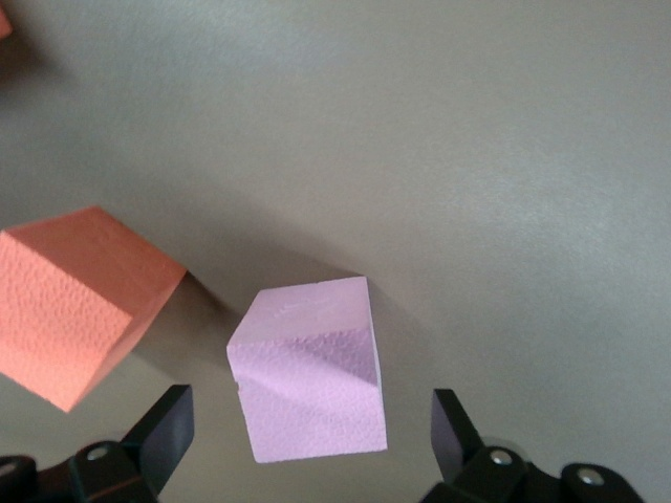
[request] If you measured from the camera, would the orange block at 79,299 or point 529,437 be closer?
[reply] The orange block at 79,299.
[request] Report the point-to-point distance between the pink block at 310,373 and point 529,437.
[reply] Approximately 161 mm.
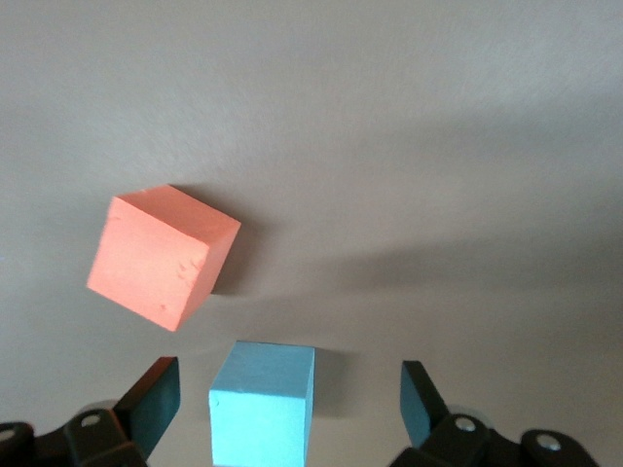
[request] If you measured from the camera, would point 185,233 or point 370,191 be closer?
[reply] Point 185,233.
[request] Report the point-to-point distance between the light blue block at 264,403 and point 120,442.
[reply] Approximately 150 mm.
